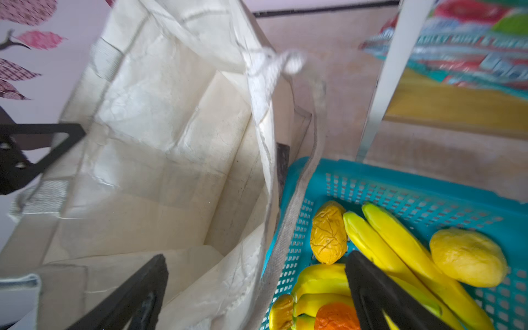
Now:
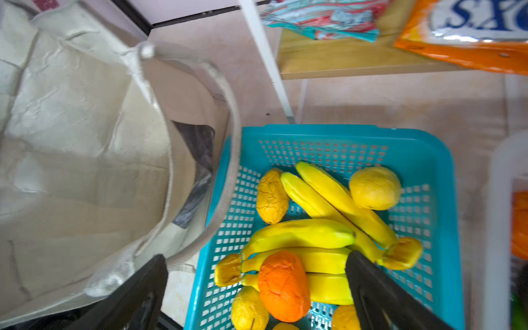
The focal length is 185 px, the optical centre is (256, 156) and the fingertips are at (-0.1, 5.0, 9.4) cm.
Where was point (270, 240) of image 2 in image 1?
[323, 282]
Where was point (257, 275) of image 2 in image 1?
[309, 321]
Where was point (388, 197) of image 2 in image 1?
[493, 278]
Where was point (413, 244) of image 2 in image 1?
out of view
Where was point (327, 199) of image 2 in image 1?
[397, 252]
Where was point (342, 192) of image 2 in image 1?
[419, 250]
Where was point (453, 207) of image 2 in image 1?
out of view
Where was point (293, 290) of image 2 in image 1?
out of view
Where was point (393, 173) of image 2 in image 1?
[497, 246]
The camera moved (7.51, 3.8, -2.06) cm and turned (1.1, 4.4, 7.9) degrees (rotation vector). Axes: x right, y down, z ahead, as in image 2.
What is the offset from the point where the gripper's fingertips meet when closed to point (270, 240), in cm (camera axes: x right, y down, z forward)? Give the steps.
Match in image 1: (323, 282)
Lens distortion: small
Without the rotation = (323, 282) rotated by (-1.1, -4.4, -7.9) degrees = (325, 274)
Shift in x = 325 − 270 = 55 px
Pixels from centre = 325 − 256 = 69 px
Depth = (focal length × move right − pixels from centre × move ahead) / shift = (185 × 7.51 − 69 × (-2.06)) / 55 = (1389.35 − (-142.14)) / 55 = 1531.49 / 55 = 27.8 cm
Right of the camera ≈ 2.1 cm
Down from the camera ≈ 11.7 cm
From the fingertips = (right, down, depth) − fingertips = (2.1, 11.7, 27.8) − (-0.1, 5.0, 9.4) = (2.2, 6.7, 18.4) cm
Between the fingers? no
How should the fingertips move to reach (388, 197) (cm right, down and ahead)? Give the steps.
Match in image 1: (493, 278)
Lens distortion: small
Without the rotation = (493, 278) rotated by (-1.1, -4.4, -7.9) degrees = (474, 241)
Shift in x = 474 − 388 = 86 px
Pixels from centre = 474 − 256 = 218 px
Depth = (focal length × move right − pixels from centre × move ahead) / shift = (185 × 7.51 − 218 × (-2.06)) / 86 = (1389.35 − (-449.08)) / 86 = 1838.43 / 86 = 21.4 cm
Right of the camera ≈ 15.4 cm
Down from the camera ≈ 4.5 cm
From the fingertips = (right, down, depth) − fingertips = (15.4, 4.5, 21.4) − (-0.1, 5.0, 9.4) = (15.5, -0.5, 12.0) cm
Between the fingers? no
